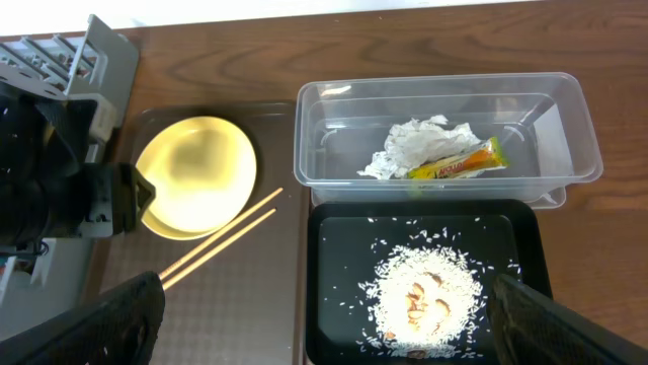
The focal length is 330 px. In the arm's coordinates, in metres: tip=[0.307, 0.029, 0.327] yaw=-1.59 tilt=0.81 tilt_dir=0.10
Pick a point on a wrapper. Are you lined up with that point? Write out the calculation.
Wrapper: at (456, 160)
Going straight down, the gripper lands at: (355, 308)
Error right in the image ≈ 0.138 m
Error up in the image ≈ 0.180 m
Image right, in the arm's axes = (cos(yaw), sin(yaw)) = (cos(-1.59), sin(-1.59)) = (-0.019, -1.000)
Image up, in the arm's axes = (-sin(yaw), cos(yaw)) = (1.000, -0.019)
Move = error right * image right + error up * image up = 0.138 * (-0.019, -1.000) + 0.180 * (1.000, -0.019) = (0.177, -0.141) m
Goal = tip + move = (0.307, 0.029) + (0.177, -0.141) = (0.484, -0.112) m
Length of the move = sqrt(0.177^2 + (-0.141)^2) = 0.226 m
Lined up (within 0.02 m)? 0.226 >= 0.02, so no
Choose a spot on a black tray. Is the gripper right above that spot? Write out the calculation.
Black tray: at (335, 243)
Going straight down, the gripper lands at: (355, 308)
Error right in the image ≈ -0.024 m
Error up in the image ≈ 0.079 m
Image right, in the arm's axes = (cos(yaw), sin(yaw)) = (cos(-1.59), sin(-1.59)) = (-0.019, -1.000)
Image up, in the arm's axes = (-sin(yaw), cos(yaw)) = (1.000, -0.019)
Move = error right * image right + error up * image up = -0.024 * (-0.019, -1.000) + 0.079 * (1.000, -0.019) = (0.079, 0.022) m
Goal = tip + move = (0.307, 0.029) + (0.079, 0.022) = (0.386, 0.051) m
Length of the move = sqrt(0.079^2 + 0.022^2) = 0.082 m
Lined up (within 0.02 m)? 0.082 >= 0.02, so no
